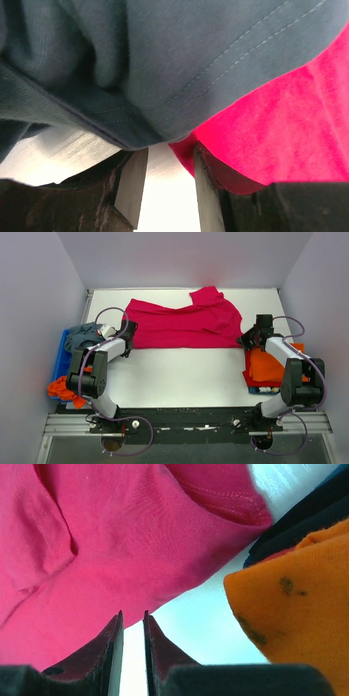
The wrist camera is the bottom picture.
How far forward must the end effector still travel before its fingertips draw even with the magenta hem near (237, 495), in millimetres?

48 mm

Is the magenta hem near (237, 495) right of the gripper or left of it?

right

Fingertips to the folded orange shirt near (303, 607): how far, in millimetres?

93 mm

